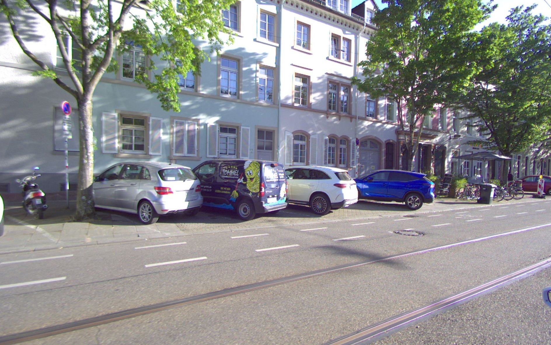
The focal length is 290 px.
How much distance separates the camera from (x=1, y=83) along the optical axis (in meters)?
10.1

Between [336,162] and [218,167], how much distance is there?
1085 centimetres

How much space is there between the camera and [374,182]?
13074 mm

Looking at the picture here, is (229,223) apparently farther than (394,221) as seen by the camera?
No

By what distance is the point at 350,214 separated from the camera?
10.3m

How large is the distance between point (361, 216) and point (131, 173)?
7635mm

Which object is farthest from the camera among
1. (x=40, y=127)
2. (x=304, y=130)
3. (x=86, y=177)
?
(x=304, y=130)

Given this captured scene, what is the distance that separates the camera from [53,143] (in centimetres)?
1094

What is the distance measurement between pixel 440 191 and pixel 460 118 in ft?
32.0

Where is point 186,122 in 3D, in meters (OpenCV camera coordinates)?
(-4.11, -2.24, 13.39)

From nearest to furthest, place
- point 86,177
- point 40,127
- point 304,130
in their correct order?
point 86,177 → point 40,127 → point 304,130

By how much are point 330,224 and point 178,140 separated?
820 cm

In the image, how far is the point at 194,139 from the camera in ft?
44.7

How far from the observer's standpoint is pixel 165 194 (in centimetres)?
767

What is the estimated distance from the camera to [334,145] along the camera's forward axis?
18.5m

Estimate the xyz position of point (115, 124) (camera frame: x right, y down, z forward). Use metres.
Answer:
(-6.62, -1.89, 11.92)

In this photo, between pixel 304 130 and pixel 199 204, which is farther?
pixel 304 130

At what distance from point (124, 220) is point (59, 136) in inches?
232

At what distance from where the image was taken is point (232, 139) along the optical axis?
14.9 meters

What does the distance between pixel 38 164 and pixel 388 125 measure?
20098 mm

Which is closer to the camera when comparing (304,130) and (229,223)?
(229,223)

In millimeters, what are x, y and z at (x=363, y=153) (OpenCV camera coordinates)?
(6143, -1273, 20058)

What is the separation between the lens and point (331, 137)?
19.2 meters
